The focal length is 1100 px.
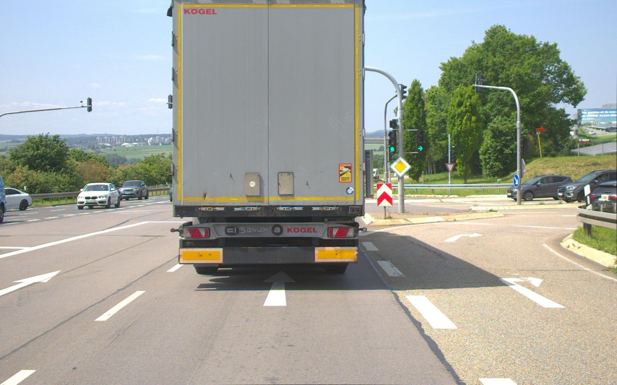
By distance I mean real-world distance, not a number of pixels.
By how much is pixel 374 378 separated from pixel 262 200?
236 inches

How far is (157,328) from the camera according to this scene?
11.3 m

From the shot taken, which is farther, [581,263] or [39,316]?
[581,263]

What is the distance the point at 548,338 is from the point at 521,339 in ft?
0.97

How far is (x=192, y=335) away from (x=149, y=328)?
2.00 feet

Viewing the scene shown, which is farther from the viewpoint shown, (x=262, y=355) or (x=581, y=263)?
(x=581, y=263)

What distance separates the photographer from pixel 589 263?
19.9m

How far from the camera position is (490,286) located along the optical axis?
15683 millimetres

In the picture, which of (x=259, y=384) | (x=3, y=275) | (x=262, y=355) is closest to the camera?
(x=259, y=384)

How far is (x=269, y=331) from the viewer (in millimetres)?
11106

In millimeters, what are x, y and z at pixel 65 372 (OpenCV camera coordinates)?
(-1901, 1446, 8696)

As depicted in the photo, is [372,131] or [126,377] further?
[372,131]

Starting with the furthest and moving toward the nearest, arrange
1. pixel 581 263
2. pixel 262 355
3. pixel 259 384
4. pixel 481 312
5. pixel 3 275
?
1. pixel 581 263
2. pixel 3 275
3. pixel 481 312
4. pixel 262 355
5. pixel 259 384

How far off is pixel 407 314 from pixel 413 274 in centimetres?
510

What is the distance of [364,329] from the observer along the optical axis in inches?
439

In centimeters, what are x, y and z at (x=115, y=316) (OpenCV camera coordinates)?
(-211, 140, 1214)

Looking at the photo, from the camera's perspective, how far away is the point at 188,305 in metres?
13.5

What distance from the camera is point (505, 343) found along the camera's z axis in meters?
10.3

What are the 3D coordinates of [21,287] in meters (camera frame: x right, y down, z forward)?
(-3.94, 1.36, 15.21)

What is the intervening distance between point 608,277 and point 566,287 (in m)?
2.13

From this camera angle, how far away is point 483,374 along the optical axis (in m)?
8.66

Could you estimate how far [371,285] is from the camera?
615 inches

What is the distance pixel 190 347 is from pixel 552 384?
11.1 feet
